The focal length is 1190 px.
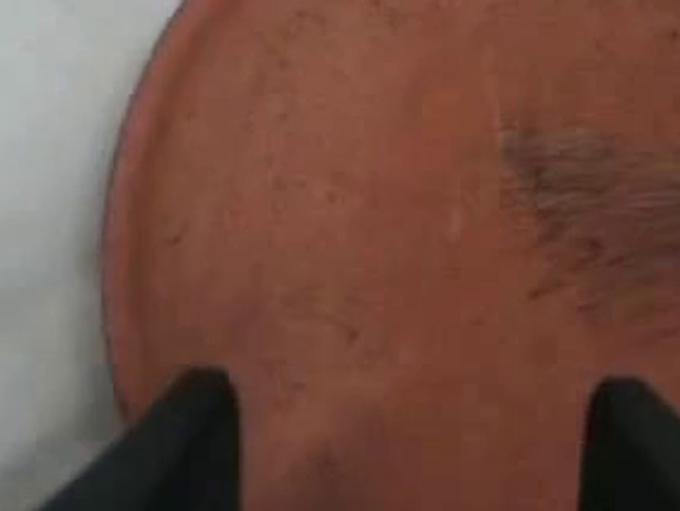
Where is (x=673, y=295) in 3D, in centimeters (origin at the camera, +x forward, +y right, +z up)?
(21.6, 6.1, -0.7)

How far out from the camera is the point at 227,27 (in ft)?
0.602

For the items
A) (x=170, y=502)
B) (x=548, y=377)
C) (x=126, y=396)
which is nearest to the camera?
(x=170, y=502)

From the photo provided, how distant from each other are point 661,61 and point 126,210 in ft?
0.333

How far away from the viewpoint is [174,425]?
0.103 m

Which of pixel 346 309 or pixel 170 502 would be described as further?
pixel 346 309

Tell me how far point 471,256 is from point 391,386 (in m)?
0.026

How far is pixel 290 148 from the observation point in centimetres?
18.9

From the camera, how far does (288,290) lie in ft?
0.612

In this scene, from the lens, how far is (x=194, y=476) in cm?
9.8

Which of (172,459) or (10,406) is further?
(10,406)

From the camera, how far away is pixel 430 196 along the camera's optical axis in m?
0.196

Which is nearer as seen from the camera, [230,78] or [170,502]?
[170,502]

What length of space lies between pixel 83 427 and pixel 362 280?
48 millimetres

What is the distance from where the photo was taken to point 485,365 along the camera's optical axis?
198mm

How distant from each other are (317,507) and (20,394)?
0.156 ft

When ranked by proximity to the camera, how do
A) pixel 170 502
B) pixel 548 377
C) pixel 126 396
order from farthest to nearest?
pixel 548 377
pixel 126 396
pixel 170 502

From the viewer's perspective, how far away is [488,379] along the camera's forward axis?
0.198 meters

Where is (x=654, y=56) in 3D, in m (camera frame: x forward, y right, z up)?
(0.212, 0.057, 0.036)

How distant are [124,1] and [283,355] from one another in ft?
0.202

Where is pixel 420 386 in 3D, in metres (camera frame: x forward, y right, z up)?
(0.194, 0.013, -0.021)

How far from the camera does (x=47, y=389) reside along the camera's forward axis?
7.14 inches
